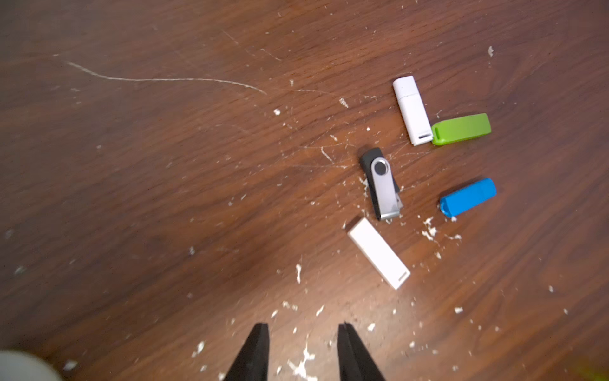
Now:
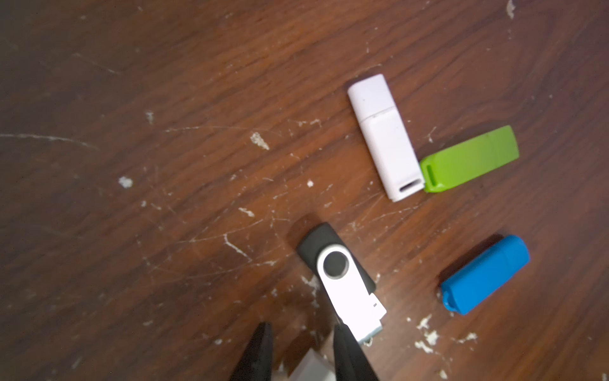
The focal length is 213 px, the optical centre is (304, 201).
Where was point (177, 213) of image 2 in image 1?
[299, 132]
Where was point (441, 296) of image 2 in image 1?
[439, 206]
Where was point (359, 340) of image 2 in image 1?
[391, 212]
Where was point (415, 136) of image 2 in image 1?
[429, 113]
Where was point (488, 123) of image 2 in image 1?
[474, 113]
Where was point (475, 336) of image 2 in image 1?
[460, 237]
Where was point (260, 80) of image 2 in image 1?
[345, 72]
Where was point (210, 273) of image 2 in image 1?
[313, 165]
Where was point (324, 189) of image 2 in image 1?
[375, 133]
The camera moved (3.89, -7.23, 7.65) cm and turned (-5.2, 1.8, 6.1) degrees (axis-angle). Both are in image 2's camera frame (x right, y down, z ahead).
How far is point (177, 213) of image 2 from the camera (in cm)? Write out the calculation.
In image 1: (299, 132)
Lens distortion: small
With the camera's turn undone = (299, 132) rotated by (5.2, -1.8, -6.1) degrees = (283, 111)
Disparity in x = 283 - 177 = 106 px
Pixels from centre = 283 - 304 = -21 px
Depth = (focal length * move right - pixels from centre * move ahead) / disparity = (213 * 3.89 - (-21) * 7.65) / 106 = (828.57 - (-160.65)) / 106 = 989.22 / 106 = 9.3 cm
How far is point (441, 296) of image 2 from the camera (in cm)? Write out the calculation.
In image 1: (439, 206)
Lens distortion: small, but non-square pixels can throw off triangulation
Depth by eye ~ 11.6 cm
